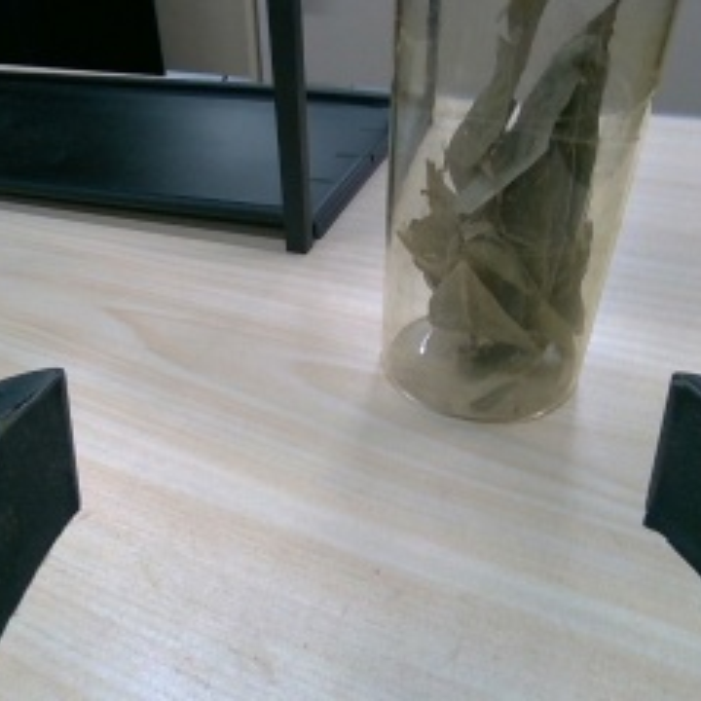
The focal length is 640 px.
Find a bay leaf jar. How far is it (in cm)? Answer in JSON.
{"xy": [527, 74], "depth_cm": 14.0}
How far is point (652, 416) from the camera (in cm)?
19.6
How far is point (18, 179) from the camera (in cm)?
34.0
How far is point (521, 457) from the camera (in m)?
0.184
